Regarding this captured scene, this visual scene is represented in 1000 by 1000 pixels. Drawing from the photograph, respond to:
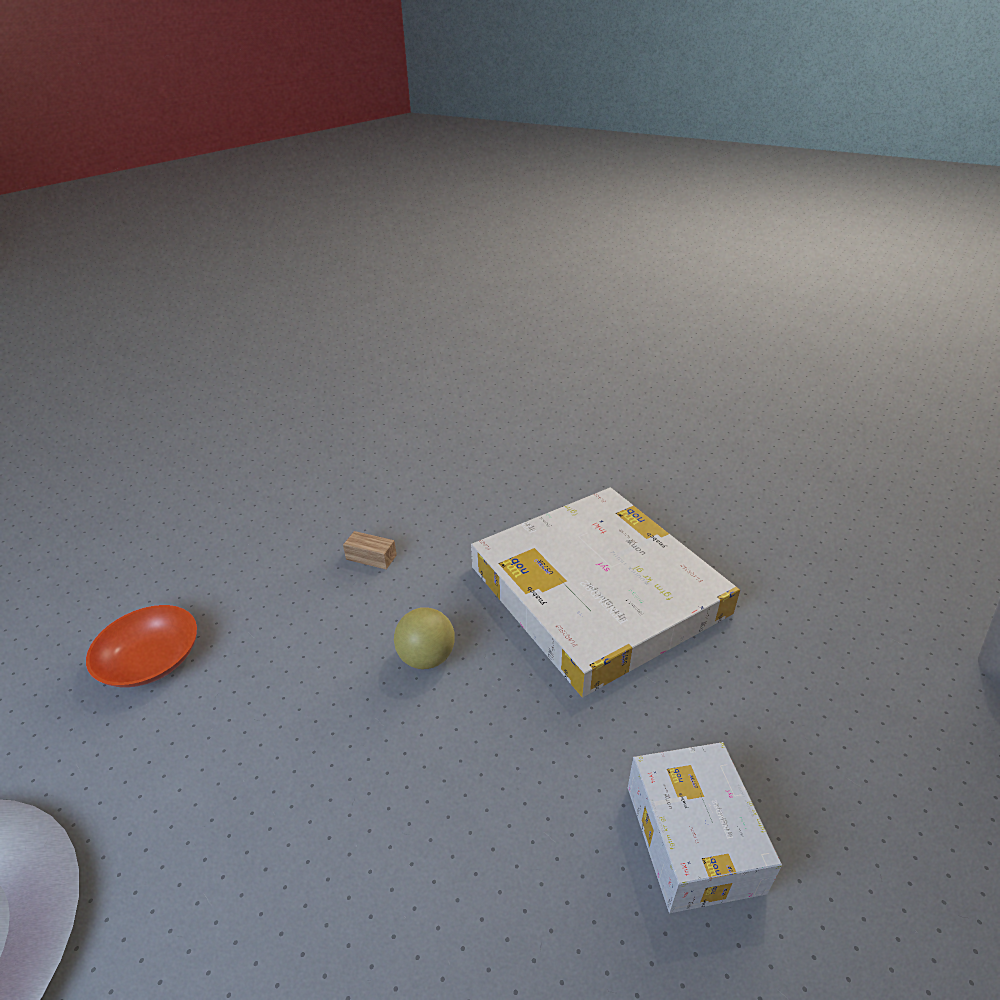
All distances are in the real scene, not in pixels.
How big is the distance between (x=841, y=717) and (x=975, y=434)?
59.9 cm

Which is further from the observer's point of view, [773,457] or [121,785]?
[773,457]

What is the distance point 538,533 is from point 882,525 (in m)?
0.420

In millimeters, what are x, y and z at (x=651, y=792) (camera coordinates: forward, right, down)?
(495, 112, 216)

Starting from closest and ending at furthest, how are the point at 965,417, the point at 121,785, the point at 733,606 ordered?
the point at 121,785 < the point at 733,606 < the point at 965,417

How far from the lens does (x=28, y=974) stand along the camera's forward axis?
44.0cm

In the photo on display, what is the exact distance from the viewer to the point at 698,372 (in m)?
1.129

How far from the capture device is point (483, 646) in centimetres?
66.8

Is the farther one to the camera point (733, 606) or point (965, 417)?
point (965, 417)

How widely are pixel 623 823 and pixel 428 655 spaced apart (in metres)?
0.216

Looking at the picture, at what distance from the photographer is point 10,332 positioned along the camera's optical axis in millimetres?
1319

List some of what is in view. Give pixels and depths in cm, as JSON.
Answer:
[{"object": "ball", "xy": [424, 638], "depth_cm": 61.2}]

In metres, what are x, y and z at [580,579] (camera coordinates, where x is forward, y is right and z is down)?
(0.689, 0.083, 0.082)

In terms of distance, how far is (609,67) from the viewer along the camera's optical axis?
2885 mm

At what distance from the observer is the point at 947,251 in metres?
1.603

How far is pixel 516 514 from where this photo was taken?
83.4 centimetres

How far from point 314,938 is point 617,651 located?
32.5 centimetres

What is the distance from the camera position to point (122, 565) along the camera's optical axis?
77.3cm
